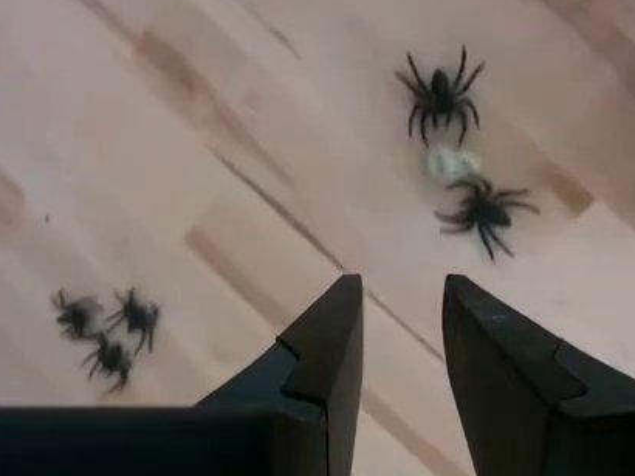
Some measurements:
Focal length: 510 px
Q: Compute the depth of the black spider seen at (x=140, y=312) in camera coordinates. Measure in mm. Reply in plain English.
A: 245 mm.
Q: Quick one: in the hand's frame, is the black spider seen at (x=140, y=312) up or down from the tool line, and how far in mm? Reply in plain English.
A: Moving 73 mm down aligns it.
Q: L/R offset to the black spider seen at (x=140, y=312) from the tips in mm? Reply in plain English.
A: Looks like 120 mm to the left.
